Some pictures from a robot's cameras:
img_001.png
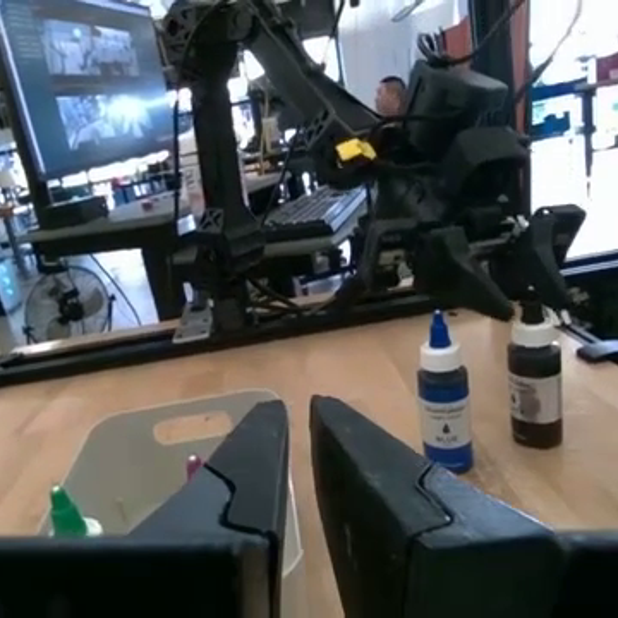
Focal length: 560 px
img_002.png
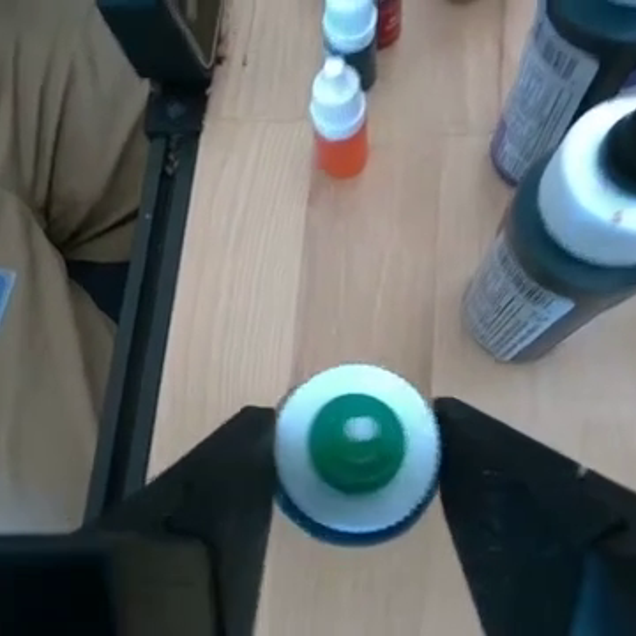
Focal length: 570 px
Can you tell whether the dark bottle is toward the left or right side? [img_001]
right

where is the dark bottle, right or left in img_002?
right

